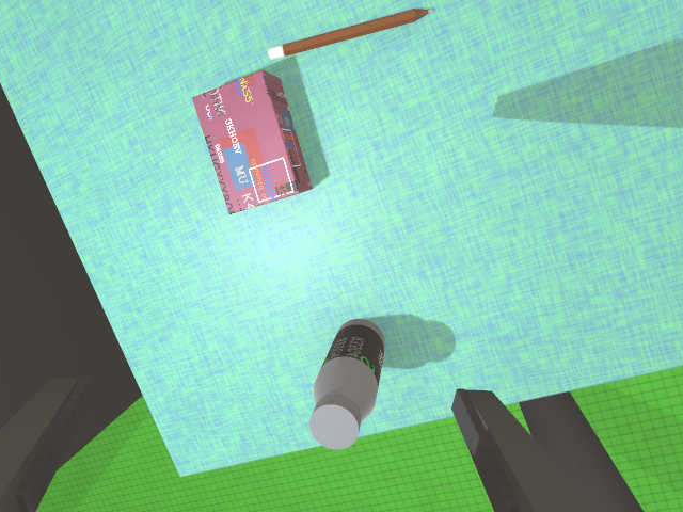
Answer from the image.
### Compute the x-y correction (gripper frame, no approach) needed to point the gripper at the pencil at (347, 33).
0.049 meters to the right and 0.081 meters up should do it.

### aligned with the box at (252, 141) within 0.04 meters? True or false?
True

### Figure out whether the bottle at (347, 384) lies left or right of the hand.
Right!

